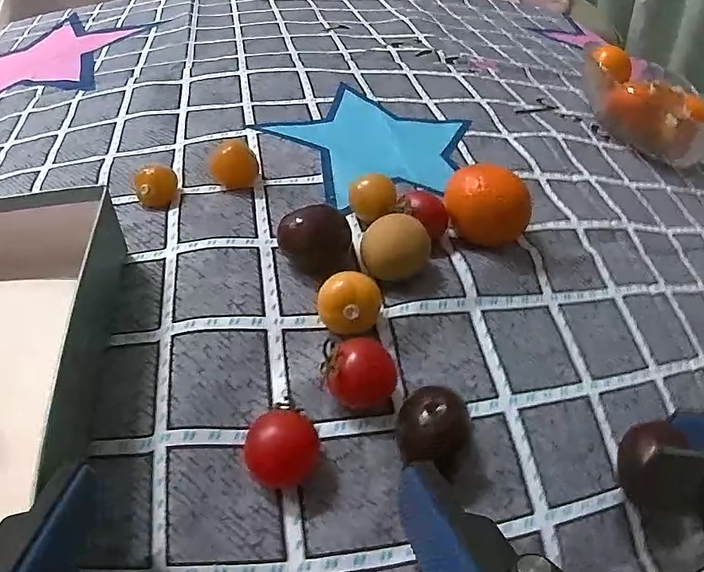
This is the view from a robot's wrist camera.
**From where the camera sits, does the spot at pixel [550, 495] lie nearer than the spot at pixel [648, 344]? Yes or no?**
yes

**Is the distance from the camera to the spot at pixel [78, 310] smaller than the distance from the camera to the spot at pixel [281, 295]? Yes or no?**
yes

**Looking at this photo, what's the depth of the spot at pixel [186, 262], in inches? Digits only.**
7.5

